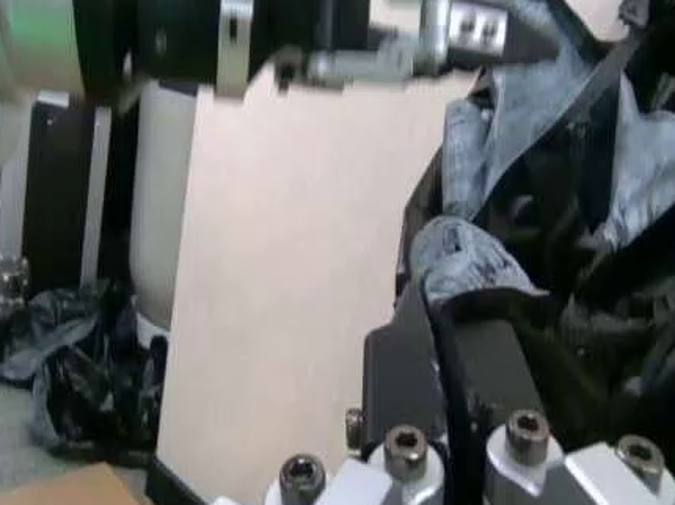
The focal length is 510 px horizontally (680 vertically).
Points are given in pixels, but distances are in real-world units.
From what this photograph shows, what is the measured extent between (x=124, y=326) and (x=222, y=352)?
51.9 centimetres

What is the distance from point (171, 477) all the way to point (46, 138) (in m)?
0.60

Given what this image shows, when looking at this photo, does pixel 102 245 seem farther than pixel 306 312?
Yes

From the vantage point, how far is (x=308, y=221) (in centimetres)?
64.1

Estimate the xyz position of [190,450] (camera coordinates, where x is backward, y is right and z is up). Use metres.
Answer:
(-0.778, -0.222, -0.227)

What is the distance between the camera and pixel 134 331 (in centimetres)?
117.3

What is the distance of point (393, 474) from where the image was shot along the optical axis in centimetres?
8.3

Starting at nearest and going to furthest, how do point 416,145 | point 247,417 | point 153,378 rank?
point 416,145, point 247,417, point 153,378

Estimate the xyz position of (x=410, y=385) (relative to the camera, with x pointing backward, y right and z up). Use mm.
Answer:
(-101, 15, -20)

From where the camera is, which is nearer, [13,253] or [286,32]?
[286,32]

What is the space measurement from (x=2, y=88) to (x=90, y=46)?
0.03m

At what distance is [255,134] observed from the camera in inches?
27.81

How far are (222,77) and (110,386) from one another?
0.86 m

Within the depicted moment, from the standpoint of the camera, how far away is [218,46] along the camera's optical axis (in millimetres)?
203

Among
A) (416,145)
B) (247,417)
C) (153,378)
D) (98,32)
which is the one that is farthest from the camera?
(153,378)

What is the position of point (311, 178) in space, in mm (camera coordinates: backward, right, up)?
(-639, -31, 68)

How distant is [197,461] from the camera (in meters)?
0.77

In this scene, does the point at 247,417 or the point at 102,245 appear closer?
the point at 247,417

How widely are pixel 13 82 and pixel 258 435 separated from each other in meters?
0.55

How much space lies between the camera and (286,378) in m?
0.66

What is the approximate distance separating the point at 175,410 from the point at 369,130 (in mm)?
466

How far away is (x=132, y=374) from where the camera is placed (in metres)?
1.02

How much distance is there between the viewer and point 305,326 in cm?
63.8
